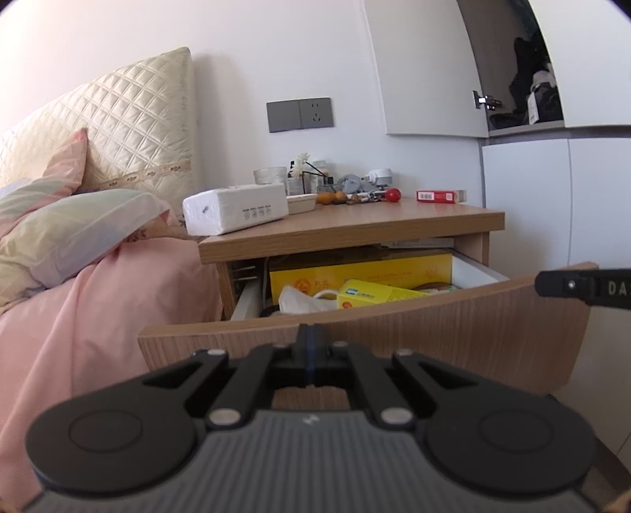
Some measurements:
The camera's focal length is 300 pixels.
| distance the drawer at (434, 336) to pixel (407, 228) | 7.6 in |
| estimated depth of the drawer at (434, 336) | 6.5 in |
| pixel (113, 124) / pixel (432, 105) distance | 33.6 in |
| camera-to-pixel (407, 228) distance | 13.1 in |
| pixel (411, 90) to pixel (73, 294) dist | 34.2 in |
